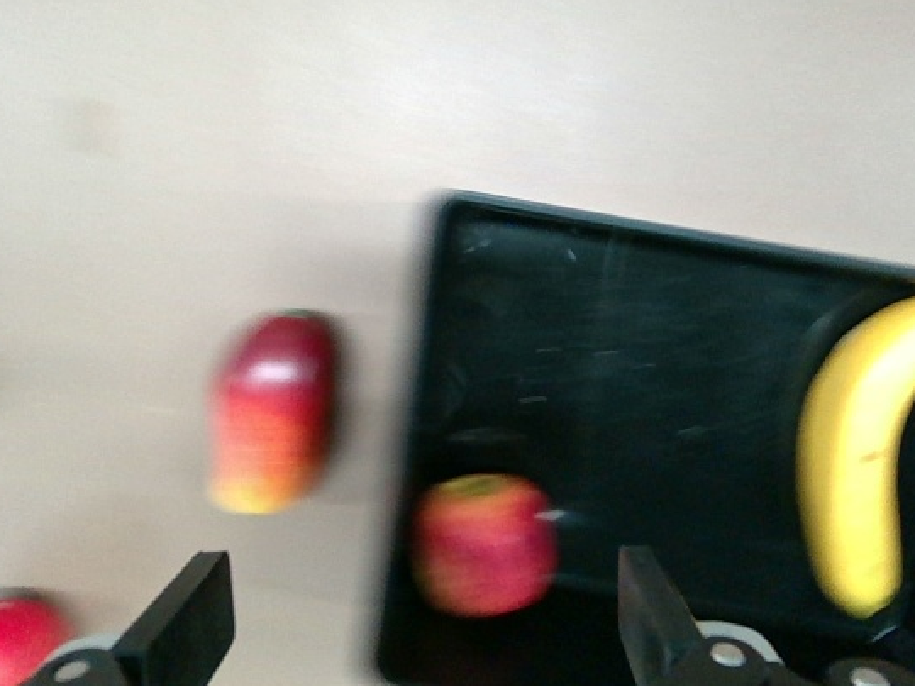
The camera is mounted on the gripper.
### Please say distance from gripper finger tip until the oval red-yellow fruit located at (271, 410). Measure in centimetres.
approx. 19.5 cm

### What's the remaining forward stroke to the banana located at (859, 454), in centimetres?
approx. 17.5 cm

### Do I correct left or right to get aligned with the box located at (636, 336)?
right

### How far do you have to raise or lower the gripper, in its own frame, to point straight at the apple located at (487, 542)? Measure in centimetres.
down by 7.7 cm

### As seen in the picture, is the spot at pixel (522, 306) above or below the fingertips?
above

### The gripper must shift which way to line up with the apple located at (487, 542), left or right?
right

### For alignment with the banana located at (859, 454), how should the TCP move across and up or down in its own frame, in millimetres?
right by 213 mm / down by 26 mm

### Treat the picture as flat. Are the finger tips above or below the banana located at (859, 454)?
below

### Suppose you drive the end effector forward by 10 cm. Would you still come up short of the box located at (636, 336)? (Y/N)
Y

